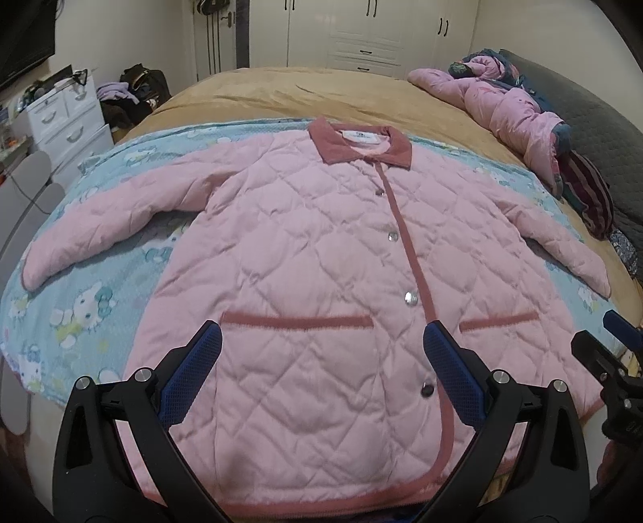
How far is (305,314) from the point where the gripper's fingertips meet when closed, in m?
0.111

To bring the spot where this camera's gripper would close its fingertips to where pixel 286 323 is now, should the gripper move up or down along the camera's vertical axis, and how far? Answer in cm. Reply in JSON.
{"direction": "down", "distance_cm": 2.9}

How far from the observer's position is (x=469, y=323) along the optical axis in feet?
0.804

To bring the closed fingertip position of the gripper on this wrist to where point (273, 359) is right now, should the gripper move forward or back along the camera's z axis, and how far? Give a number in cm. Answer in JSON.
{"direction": "forward", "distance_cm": 7.5}

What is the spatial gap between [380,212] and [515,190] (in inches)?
20.55

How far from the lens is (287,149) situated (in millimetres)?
441

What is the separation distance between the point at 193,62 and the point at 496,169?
3533 millimetres

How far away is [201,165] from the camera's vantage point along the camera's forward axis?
1.238 ft

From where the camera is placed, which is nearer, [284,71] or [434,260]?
[434,260]

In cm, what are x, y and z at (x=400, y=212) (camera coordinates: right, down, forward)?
(12.1, -6.7, 35.8)

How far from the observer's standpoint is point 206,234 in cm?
29.7

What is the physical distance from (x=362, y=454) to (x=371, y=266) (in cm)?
20.7

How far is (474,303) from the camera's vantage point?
0.262m

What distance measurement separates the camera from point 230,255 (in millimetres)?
279

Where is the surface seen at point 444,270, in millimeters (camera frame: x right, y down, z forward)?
(161, 18, 295)

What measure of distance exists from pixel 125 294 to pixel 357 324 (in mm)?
300

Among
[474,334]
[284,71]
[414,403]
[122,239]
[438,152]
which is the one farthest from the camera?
[284,71]

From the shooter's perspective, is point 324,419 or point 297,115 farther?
point 297,115

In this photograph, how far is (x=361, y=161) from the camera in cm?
44.3

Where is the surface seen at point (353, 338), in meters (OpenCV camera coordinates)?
(0.031, 0.078, 0.226)

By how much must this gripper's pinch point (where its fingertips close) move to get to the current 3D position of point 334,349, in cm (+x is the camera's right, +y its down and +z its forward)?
(1.3, 5.0, 8.7)

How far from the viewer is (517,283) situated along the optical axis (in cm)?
27.7

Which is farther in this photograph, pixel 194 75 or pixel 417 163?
pixel 194 75

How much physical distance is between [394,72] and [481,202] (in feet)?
8.441

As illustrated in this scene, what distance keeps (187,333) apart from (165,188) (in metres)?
0.235

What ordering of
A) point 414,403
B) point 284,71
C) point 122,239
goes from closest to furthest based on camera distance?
point 414,403 → point 122,239 → point 284,71

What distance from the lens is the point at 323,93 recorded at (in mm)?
874
